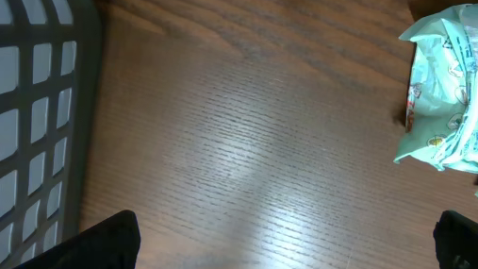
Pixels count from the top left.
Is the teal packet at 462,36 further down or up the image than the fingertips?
up
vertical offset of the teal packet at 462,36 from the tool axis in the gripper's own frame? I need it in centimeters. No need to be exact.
up 4
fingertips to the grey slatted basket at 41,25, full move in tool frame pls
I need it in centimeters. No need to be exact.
left 13; up 5; forward 9
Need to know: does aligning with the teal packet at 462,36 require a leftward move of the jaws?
no
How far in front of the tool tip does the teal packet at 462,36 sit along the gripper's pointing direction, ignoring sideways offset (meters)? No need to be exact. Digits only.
0.12
